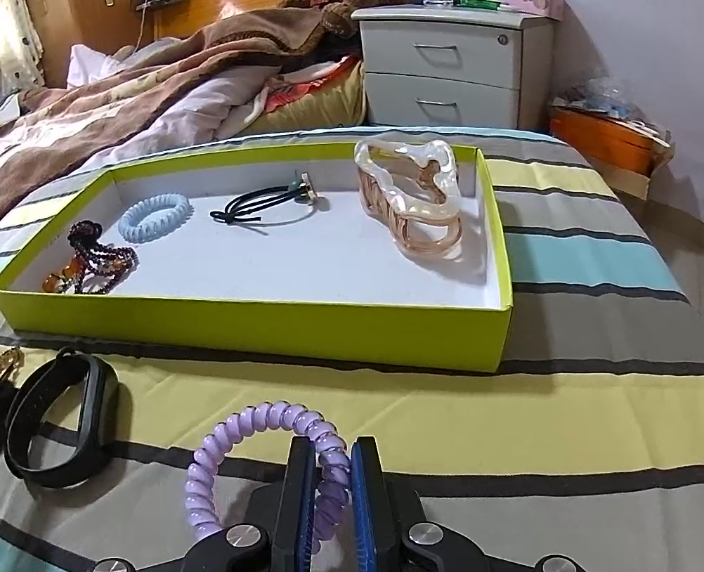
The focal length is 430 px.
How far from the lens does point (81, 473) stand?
0.130 metres

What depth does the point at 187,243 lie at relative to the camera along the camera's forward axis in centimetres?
25.0

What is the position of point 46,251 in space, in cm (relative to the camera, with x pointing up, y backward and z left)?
(3.0, -23.8, 20.4)

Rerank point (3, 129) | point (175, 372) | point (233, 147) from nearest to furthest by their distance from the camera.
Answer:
point (175, 372), point (233, 147), point (3, 129)

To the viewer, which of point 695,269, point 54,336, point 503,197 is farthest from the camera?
point 695,269

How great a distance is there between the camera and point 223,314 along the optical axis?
0.162 meters

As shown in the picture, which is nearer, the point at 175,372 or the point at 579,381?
the point at 579,381

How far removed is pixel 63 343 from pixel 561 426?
240 millimetres

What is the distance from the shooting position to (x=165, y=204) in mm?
293

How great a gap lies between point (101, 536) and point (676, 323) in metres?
0.268

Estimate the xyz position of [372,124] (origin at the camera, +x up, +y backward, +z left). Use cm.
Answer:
(42.1, -107.2, -5.5)

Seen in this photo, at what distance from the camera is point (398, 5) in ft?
3.290

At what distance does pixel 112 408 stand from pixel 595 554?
19.1cm

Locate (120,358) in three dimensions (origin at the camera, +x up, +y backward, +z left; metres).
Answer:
(-0.032, -0.183, 0.110)

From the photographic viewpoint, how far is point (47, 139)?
0.849 metres

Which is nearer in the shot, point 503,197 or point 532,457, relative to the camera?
point 532,457

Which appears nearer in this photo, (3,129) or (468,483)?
(468,483)

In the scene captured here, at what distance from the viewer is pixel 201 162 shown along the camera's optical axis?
28.8 centimetres

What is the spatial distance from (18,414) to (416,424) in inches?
6.64

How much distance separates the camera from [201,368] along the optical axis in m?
0.175

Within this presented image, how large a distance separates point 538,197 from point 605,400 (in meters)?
0.162

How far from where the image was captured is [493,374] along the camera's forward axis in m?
0.161

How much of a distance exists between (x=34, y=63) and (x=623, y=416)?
9.885 ft
